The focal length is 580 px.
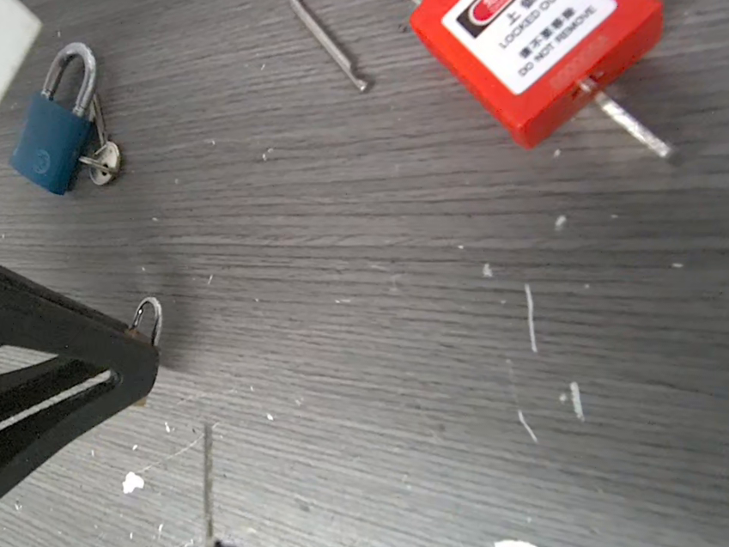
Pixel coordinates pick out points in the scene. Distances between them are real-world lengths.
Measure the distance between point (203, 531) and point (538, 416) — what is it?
11.5 centimetres

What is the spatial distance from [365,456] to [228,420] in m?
0.050

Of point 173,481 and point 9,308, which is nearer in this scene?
point 9,308

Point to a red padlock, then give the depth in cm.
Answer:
(537, 21), 15.7 cm

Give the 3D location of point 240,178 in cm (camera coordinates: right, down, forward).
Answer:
(-4.6, -3.3, 20.7)

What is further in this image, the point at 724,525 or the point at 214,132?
the point at 214,132

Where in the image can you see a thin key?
[208, 484]

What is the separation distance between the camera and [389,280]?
186 millimetres

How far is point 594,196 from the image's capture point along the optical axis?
0.170m

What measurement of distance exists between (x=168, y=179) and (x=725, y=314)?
6.85 inches

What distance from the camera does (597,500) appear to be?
0.165 metres

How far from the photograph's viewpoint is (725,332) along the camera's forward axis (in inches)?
6.28

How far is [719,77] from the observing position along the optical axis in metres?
0.164

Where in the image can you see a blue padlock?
[53, 141]

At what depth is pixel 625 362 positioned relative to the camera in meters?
0.165

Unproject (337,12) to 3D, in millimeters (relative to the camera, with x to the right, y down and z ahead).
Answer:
(-11, -84, 199)

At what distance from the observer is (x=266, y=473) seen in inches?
7.69

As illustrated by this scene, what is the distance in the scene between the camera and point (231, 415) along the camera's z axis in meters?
0.201

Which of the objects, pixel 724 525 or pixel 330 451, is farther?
pixel 330 451

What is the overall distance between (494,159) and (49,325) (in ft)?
0.438
